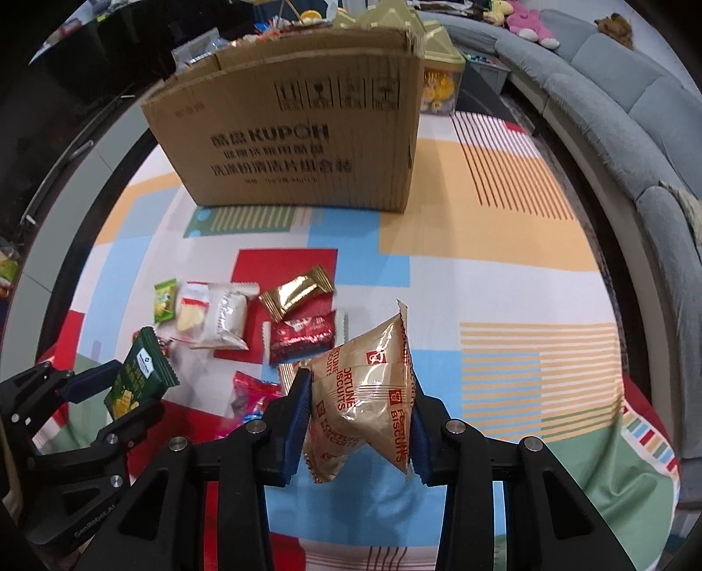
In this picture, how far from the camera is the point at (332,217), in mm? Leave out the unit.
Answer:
245
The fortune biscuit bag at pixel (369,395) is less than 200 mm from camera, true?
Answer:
Yes.
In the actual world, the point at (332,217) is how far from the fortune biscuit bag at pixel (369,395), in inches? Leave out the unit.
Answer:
7.7
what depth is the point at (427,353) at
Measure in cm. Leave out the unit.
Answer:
19.1
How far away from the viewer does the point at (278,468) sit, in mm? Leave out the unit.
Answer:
60
